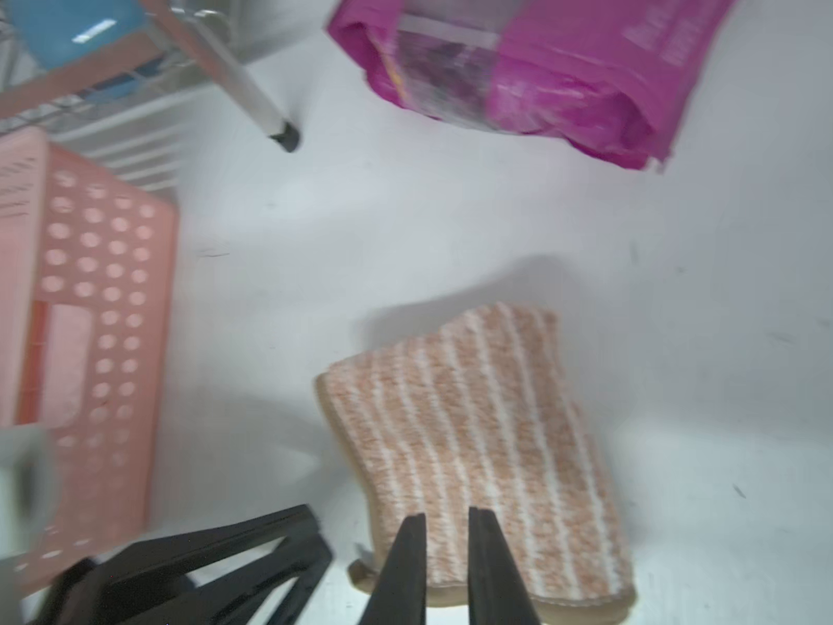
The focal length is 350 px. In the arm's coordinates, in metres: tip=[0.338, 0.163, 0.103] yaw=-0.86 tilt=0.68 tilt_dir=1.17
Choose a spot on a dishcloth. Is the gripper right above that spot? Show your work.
Dishcloth: at (481, 433)
Going straight down, the gripper lands at: (475, 466)
Error right in the image ≈ 0.003 m
Error up in the image ≈ 0.014 m
Image right, in the arm's axes = (cos(yaw), sin(yaw)) = (cos(-0.86), sin(-0.86)) = (0.652, -0.758)
Image up, in the arm's axes = (-sin(yaw), cos(yaw)) = (0.758, 0.652)
Move = error right × image right + error up × image up = 0.003 × (0.652, -0.758) + 0.014 × (0.758, 0.652) = (0.013, 0.007) m
Target = tip + move = (0.338, 0.163) + (0.013, 0.007) = (0.351, 0.170) m
Length of the move = √(0.013² + 0.007²) = 0.015 m
Lined up (within 0.02 m)? 0.015 < 0.02, so yes
